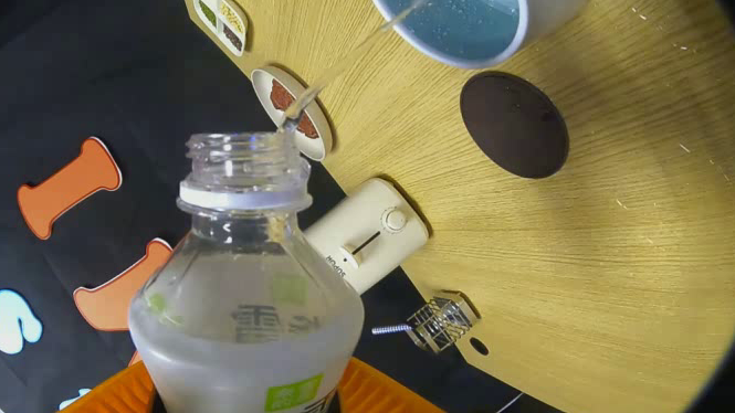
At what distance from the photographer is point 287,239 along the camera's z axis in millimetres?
91

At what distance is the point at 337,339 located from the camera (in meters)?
0.09

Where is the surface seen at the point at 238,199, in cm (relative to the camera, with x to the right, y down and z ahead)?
(-2.9, -0.2, 7.9)

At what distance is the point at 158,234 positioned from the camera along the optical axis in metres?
0.66

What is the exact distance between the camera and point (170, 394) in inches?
2.98

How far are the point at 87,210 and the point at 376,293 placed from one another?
26.82 inches

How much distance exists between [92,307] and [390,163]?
0.73 meters

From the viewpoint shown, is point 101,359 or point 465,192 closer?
point 465,192

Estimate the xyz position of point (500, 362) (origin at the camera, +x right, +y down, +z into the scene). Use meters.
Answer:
(0.269, 0.316, 0.579)

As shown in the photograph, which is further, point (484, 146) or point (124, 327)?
point (124, 327)

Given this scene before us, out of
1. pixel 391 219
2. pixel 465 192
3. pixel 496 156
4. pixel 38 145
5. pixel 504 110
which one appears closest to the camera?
pixel 504 110

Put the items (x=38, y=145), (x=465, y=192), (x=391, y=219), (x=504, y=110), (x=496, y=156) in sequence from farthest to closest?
1. (x=38, y=145)
2. (x=391, y=219)
3. (x=465, y=192)
4. (x=496, y=156)
5. (x=504, y=110)

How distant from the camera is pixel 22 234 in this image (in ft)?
1.89

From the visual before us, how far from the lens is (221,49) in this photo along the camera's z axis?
2.276 feet

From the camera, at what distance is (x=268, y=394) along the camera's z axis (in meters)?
0.07

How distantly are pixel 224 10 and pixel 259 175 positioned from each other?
0.52m

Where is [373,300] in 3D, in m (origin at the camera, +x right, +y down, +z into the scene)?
(0.021, 0.233, 0.772)

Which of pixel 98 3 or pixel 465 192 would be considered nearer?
pixel 465 192

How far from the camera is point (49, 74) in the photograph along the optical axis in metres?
0.60

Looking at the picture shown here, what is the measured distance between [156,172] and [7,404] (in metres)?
1.03

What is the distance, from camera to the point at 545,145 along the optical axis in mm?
241

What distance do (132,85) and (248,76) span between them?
0.28m

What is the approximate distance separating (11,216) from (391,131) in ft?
2.98
